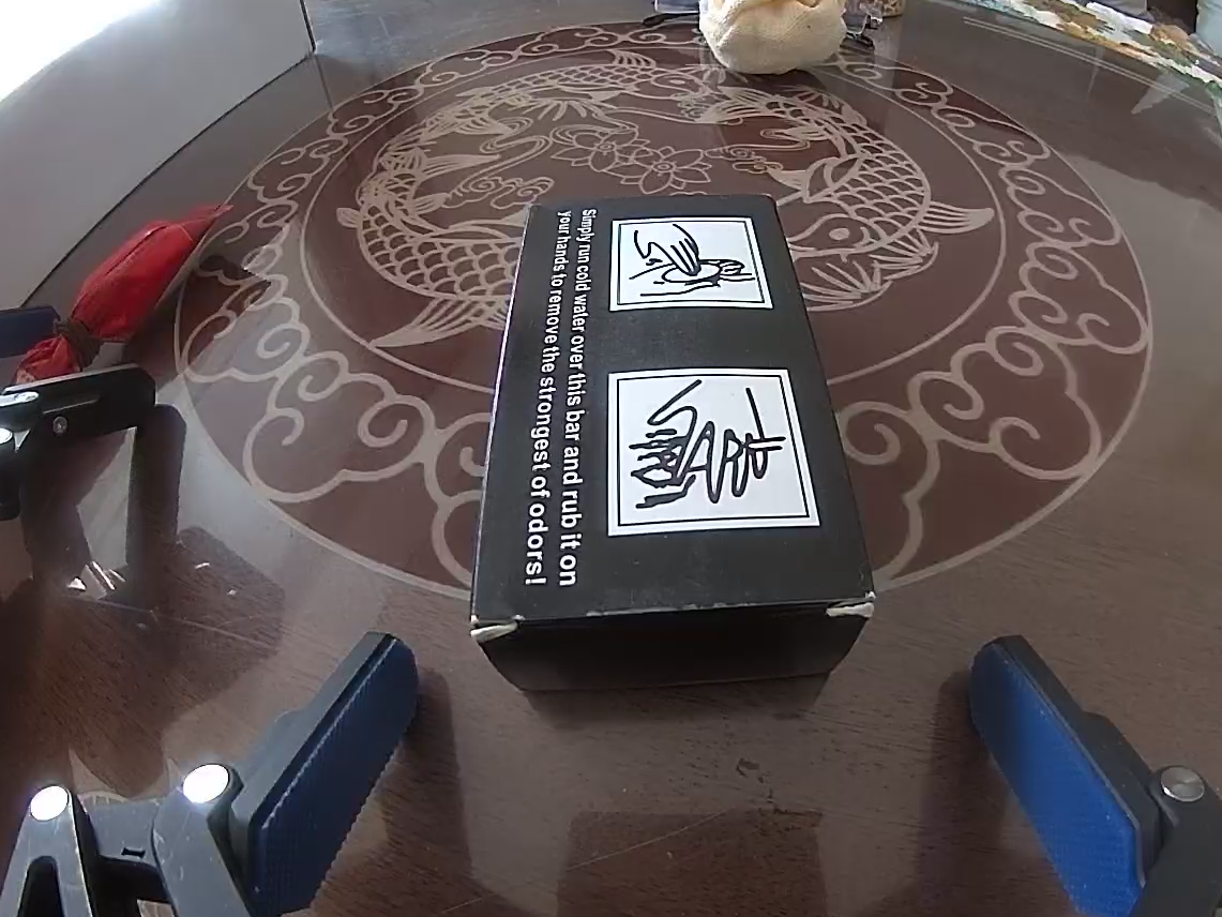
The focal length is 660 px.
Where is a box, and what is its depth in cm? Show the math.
Pixel: (666, 412)
Endpoints: (490, 448), (836, 432)
Apparent size = sqrt((836 - 490)**2 + (448 - 432)**2) = 346 px
Actual size ~ 5.6 cm
Depth = focal length * actual size / apparent size = 660 * 5.6 / 346 = 10.7 cm
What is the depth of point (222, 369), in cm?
16.3
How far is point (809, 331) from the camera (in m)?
0.12
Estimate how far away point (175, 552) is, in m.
0.13
